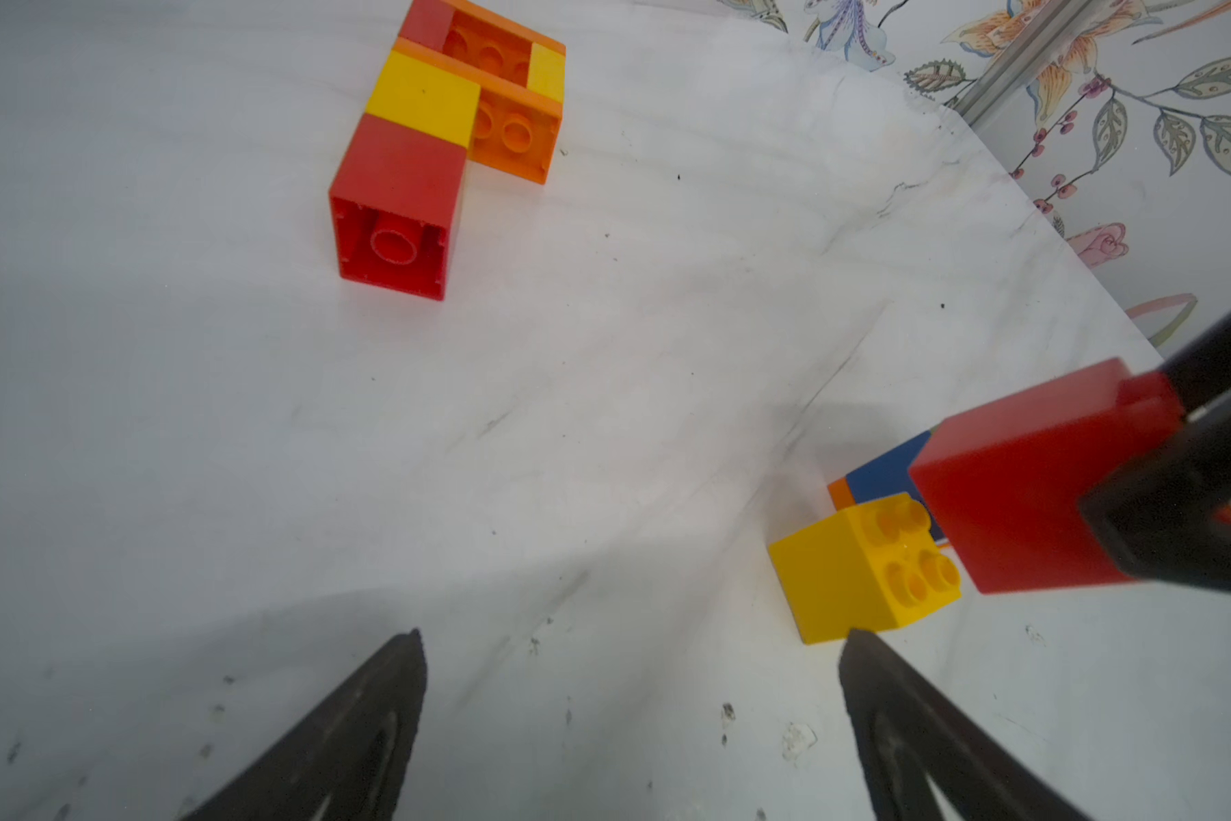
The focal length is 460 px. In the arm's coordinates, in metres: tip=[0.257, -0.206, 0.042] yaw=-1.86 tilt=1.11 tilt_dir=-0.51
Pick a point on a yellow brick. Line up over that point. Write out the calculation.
Yellow brick: pixel (420, 98)
Going straight down, the gripper lands at: (582, 676)
Offset right in the image ≈ -0.080 m
Offset up in the image ≈ 0.159 m
Image right, in the arm's axes = (cos(yaw), sin(yaw)) = (cos(-1.86), sin(-1.86)) = (-0.285, -0.958)
Image up, in the arm's axes = (-sin(yaw), cos(yaw)) = (0.958, -0.285)
Move = offset right × image right + offset up × image up = -0.080 × (-0.285, -0.958) + 0.159 × (0.958, -0.285) = (0.175, 0.031) m
New position = tip + move = (0.257, -0.206) + (0.175, 0.031) = (0.432, -0.175) m
Length of the move = √(0.175² + 0.031²) = 0.178 m
Lined up before moving (within 0.02 m)? 0.178 ≥ 0.02, so no
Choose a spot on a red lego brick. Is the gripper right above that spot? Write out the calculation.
Red lego brick: pixel (1008, 463)
Going straight down, the gripper lands at: (582, 676)
Offset right in the image ≈ 0.051 m
Offset up in the image ≈ 0.027 m
Image right, in the arm's axes = (cos(yaw), sin(yaw)) = (cos(-1.86), sin(-1.86)) = (-0.285, -0.958)
Image up, in the arm's axes = (-sin(yaw), cos(yaw)) = (0.958, -0.285)
Move = offset right × image right + offset up × image up = 0.051 × (-0.285, -0.958) + 0.027 × (0.958, -0.285) = (0.011, -0.057) m
New position = tip + move = (0.257, -0.206) + (0.011, -0.057) = (0.268, -0.263) m
Length of the move = √(0.011² + (-0.057)²) = 0.058 m
Lined up (within 0.02 m)? 0.058 ≥ 0.02, so no
